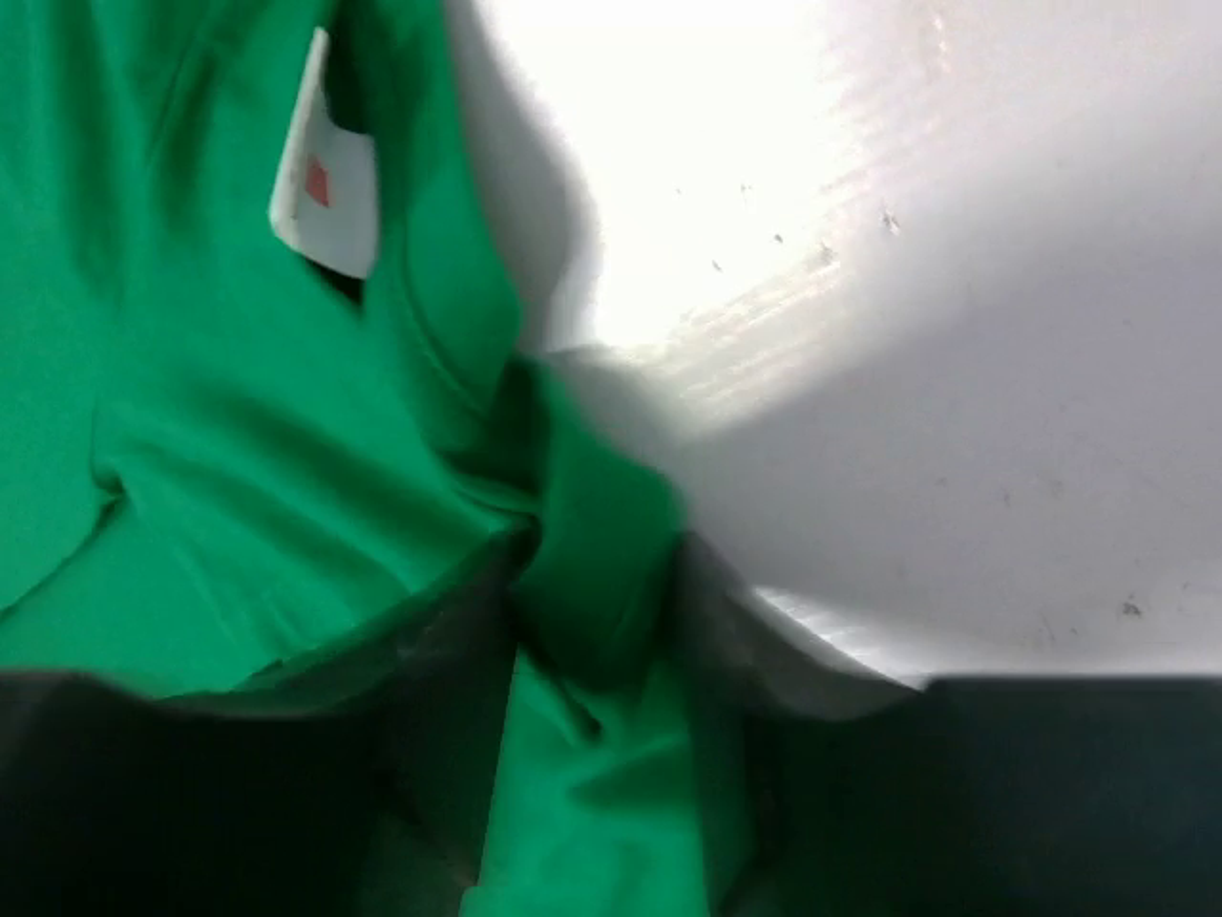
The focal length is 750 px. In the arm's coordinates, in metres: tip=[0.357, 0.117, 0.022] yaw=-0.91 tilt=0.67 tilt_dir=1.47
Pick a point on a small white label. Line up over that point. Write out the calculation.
Small white label: at (325, 191)
Going straight down, the gripper lands at: (599, 547)
Error right in the image ~ -0.046 m
Error up in the image ~ 0.066 m
Image right, in the arm's axes = (cos(yaw), sin(yaw)) = (cos(-0.91), sin(-0.91)) = (0.614, -0.790)
Image up, in the arm's axes = (-sin(yaw), cos(yaw)) = (0.790, 0.614)
Move = error right * image right + error up * image up = -0.046 * (0.614, -0.790) + 0.066 * (0.790, 0.614) = (0.024, 0.077) m
Target = tip + move = (0.357, 0.117) + (0.024, 0.077) = (0.381, 0.194) m
Distance to move = sqrt(0.024**2 + 0.077**2) = 0.081 m
Lined up before the move (within 0.02 m)? 0.081 >= 0.02, so no
